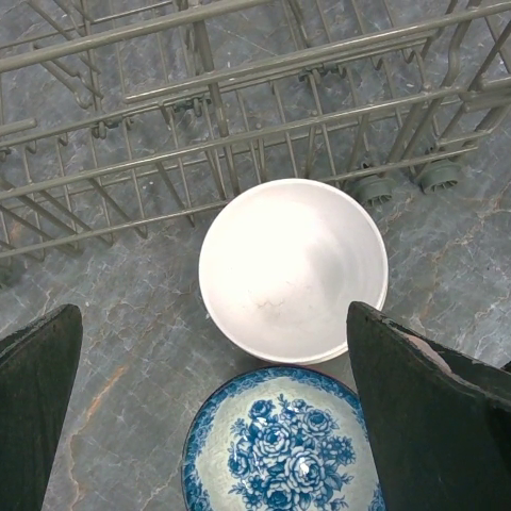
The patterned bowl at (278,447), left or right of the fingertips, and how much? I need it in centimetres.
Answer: Probably 4.2 cm to the right.
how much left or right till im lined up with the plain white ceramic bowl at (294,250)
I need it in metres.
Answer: Roughly 0.055 m to the right for the plain white ceramic bowl at (294,250).
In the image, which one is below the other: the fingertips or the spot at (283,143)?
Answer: In the image, the fingertips are below the spot at (283,143).
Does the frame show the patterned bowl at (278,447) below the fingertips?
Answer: Yes.
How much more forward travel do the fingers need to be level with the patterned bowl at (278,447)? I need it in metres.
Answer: Close to 0.014 m.
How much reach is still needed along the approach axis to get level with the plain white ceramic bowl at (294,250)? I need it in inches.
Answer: About 4.9 in.
